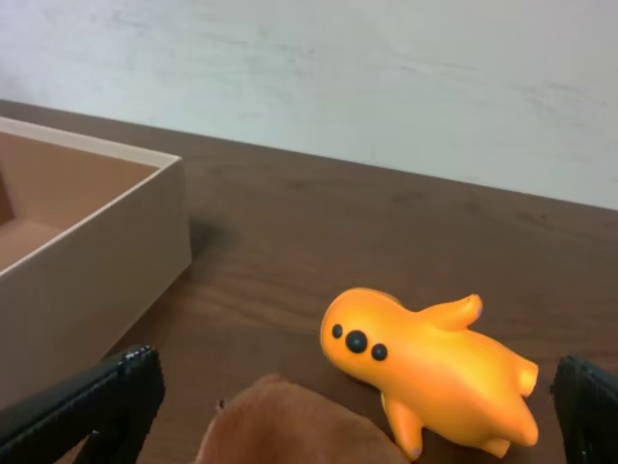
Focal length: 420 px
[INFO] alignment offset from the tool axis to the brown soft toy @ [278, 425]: Left 4 cm, then down 9 cm
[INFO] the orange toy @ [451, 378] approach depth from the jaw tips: 11 cm
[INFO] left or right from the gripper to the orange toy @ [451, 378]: Right
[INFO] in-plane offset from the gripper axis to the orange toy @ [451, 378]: Right 5 cm, then down 10 cm
